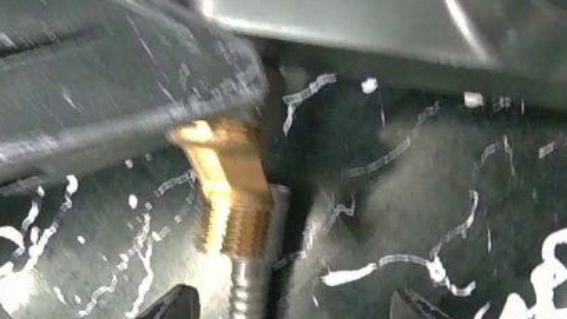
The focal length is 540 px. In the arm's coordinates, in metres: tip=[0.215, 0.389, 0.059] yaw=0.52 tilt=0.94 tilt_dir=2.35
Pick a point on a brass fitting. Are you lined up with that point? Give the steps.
Brass fitting: pixel (224, 148)
Where the gripper would land if lowered straight down: (335, 289)
Offset right in the picture ≈ -0.006 m
Offset up in the picture ≈ 0.038 m
Picture right, in the arm's axes = (cos(yaw), sin(yaw)) = (cos(0.52), sin(0.52)) = (0.868, 0.497)
Picture up, in the arm's axes = (-sin(yaw), cos(yaw)) = (-0.497, 0.868)
Move = offset right · picture right + offset up · picture up = -0.006 · (0.868, 0.497) + 0.038 · (-0.497, 0.868) = (-0.024, 0.030) m
New position = tip + move = (0.215, 0.389) + (-0.024, 0.030) = (0.191, 0.419) m
Distance to move = √((-0.024)² + 0.030²) = 0.038 m
Lined up (within 0.02 m)? 0.038 ≥ 0.02, so no
